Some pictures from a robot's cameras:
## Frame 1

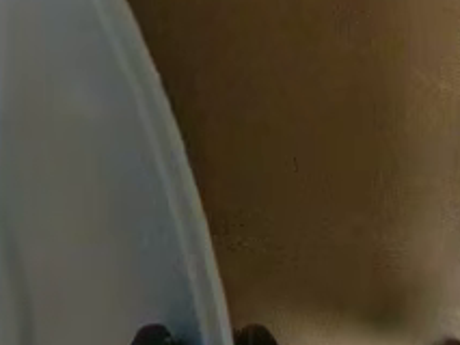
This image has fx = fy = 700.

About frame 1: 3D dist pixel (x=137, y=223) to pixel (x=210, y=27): 0.03 m
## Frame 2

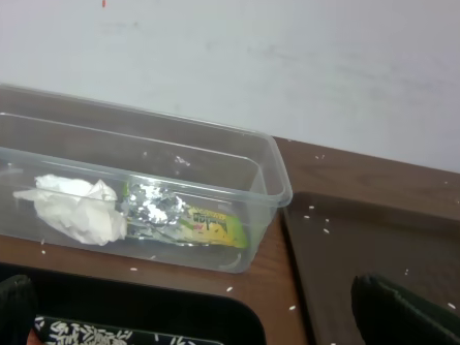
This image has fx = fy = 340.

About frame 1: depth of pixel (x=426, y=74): 0.11 m
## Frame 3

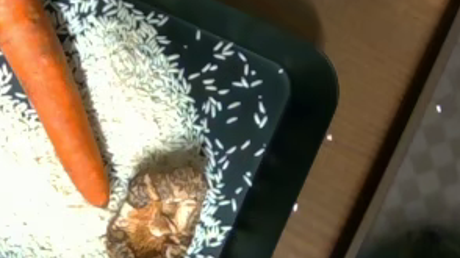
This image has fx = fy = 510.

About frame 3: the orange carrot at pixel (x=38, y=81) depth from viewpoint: 0.24 m
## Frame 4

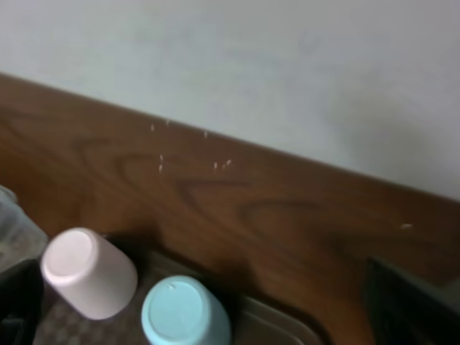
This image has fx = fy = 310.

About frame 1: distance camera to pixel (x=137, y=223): 0.10 m
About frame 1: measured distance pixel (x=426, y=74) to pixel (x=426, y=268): 0.03 m
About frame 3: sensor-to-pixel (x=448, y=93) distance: 0.31 m
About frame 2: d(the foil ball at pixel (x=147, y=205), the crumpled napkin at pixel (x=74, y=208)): 0.06 m
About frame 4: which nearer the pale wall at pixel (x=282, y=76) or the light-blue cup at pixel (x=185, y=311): the light-blue cup
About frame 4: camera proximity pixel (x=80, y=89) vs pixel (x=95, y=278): pixel (x=95, y=278)
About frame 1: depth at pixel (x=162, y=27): 0.11 m
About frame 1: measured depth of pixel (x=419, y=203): 0.11 m
